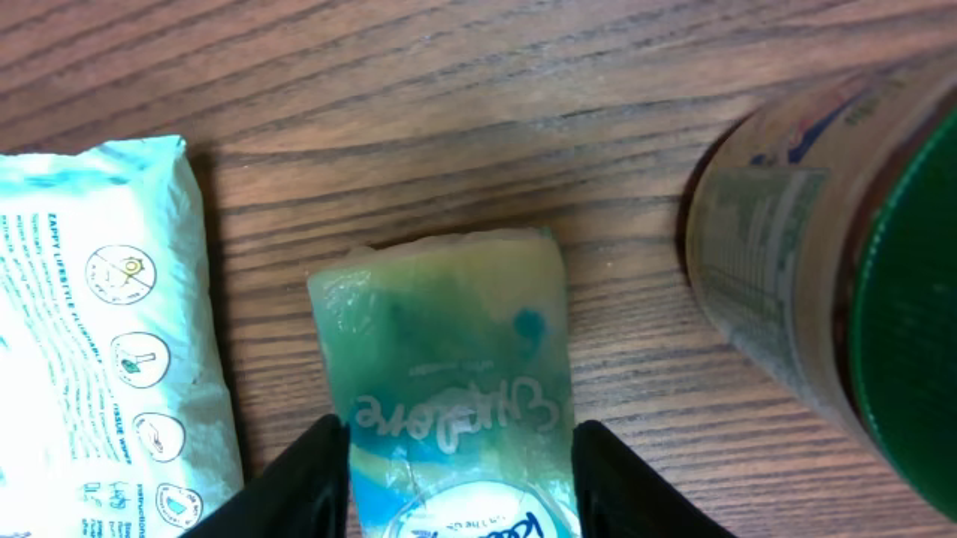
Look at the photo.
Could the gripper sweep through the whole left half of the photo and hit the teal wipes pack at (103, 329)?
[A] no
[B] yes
[B]

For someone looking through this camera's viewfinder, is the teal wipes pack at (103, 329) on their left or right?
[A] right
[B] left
[B]

